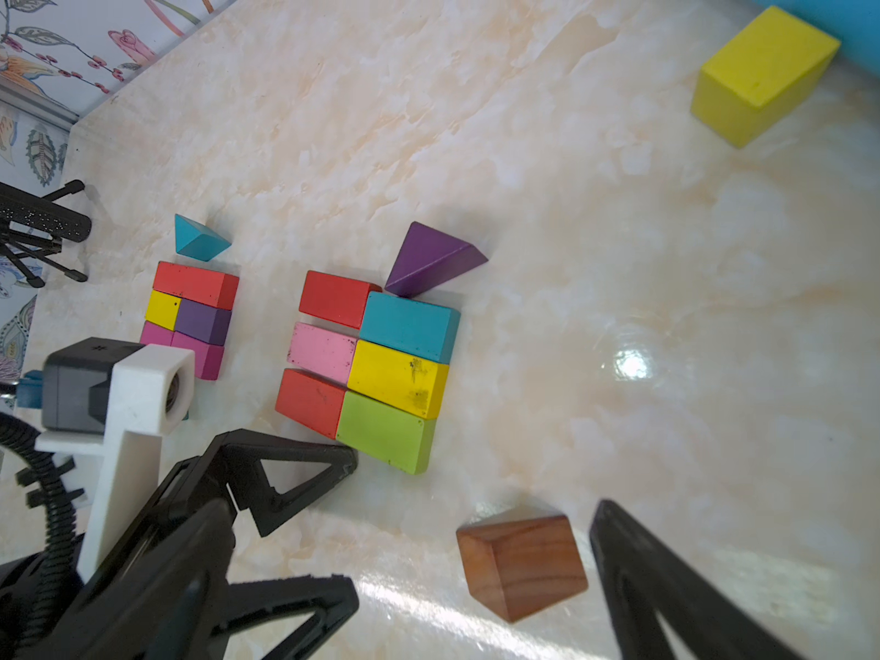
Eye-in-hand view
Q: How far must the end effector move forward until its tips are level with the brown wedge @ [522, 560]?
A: 4.0 cm.
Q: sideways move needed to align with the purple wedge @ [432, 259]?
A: Right: 1.1 cm.
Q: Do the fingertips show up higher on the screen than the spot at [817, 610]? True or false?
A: True.
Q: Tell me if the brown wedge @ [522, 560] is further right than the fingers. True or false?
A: True.
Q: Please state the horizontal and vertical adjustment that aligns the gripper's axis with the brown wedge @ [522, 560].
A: Right: 5.0 cm; down: 7.6 cm.
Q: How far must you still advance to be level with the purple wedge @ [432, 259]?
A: 13.3 cm.
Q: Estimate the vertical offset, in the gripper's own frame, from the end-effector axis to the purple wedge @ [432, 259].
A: Up: 2.3 cm.
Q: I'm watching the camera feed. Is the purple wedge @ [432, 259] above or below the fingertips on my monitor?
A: Above.
